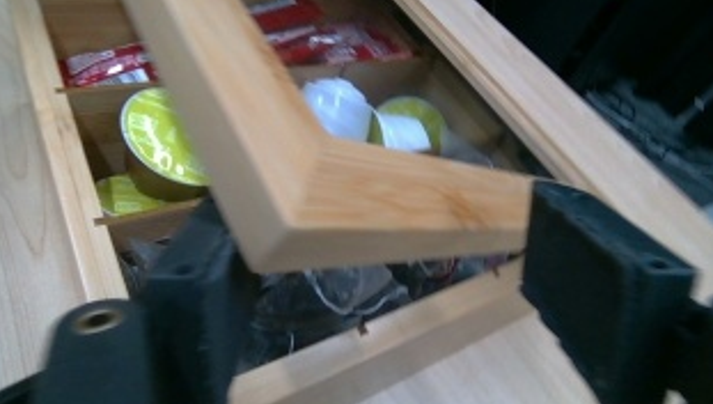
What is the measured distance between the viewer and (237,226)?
8.1cm

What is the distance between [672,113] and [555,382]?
215.4 centimetres

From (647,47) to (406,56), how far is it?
6.322ft

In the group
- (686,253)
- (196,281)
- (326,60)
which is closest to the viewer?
(196,281)

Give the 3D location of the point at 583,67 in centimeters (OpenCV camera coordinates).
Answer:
(75.4, -44.7, 164.3)

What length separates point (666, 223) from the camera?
405 mm

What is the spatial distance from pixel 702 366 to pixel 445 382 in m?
0.203

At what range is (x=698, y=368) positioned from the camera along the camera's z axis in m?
0.067

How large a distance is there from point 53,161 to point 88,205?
0.024 m

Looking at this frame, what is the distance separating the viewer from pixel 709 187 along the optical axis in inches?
69.14

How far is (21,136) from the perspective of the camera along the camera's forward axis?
0.265 metres

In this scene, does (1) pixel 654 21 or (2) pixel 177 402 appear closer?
(2) pixel 177 402

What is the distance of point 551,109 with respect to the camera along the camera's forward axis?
463mm

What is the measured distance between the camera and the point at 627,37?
64.83 inches

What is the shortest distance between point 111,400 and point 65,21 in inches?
9.96

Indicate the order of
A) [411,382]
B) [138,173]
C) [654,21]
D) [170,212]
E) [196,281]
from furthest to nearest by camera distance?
[654,21], [411,382], [138,173], [170,212], [196,281]

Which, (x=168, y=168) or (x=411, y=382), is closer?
(x=168, y=168)

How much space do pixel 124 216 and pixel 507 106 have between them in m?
0.208

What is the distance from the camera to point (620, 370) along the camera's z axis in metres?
0.073

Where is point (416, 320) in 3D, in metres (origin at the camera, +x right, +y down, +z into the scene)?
(0.022, 0.043, 0.185)

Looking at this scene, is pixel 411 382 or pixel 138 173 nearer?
pixel 138 173

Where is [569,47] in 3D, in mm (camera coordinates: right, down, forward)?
(685, -499, 1587)

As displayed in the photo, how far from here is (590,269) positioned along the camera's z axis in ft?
0.256
